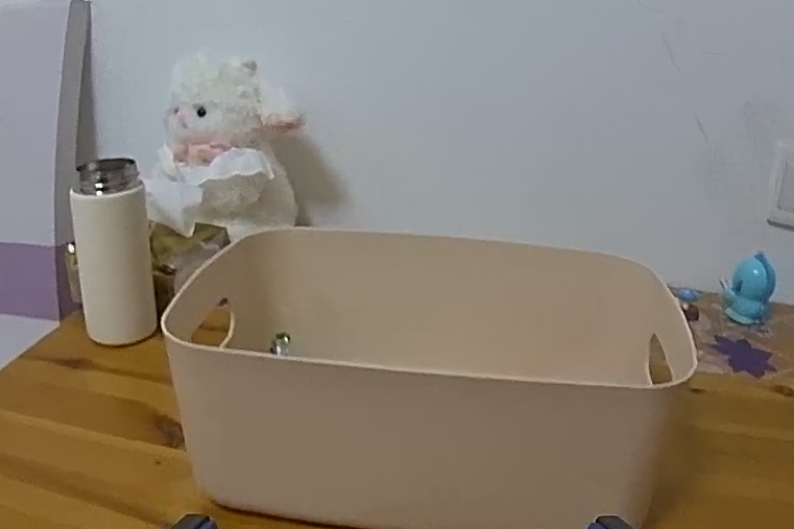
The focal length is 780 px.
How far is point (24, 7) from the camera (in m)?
0.78
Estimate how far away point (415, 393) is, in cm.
38.6
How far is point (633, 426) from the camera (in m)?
0.39
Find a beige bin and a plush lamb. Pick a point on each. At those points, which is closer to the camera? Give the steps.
Beige bin: pixel (430, 422), depth ~ 39.3 cm
Plush lamb: pixel (226, 166), depth ~ 73.5 cm
Comparison: 39.3 < 73.5
Answer: beige bin
